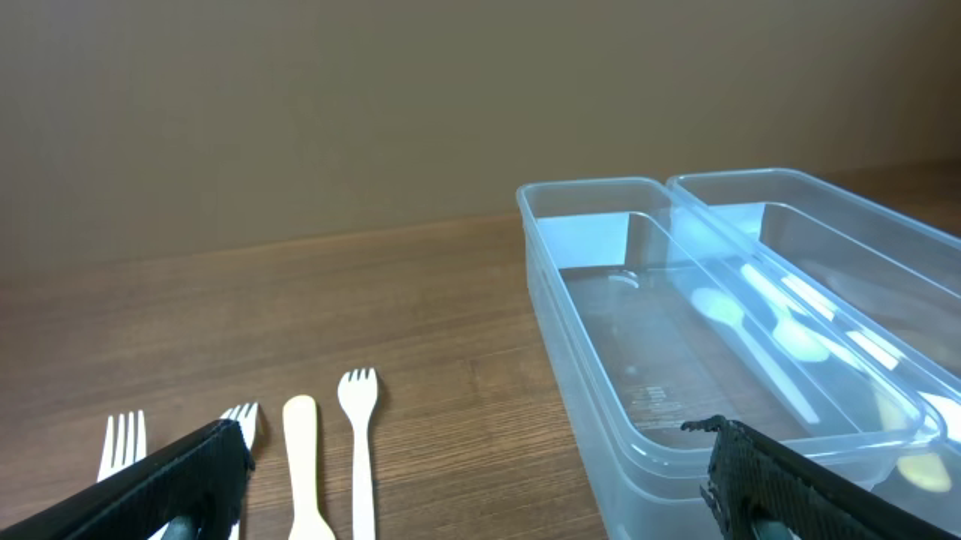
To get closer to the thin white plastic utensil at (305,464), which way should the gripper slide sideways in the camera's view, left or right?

left

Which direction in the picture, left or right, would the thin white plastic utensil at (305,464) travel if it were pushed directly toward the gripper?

right

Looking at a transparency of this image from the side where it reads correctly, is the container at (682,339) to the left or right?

right

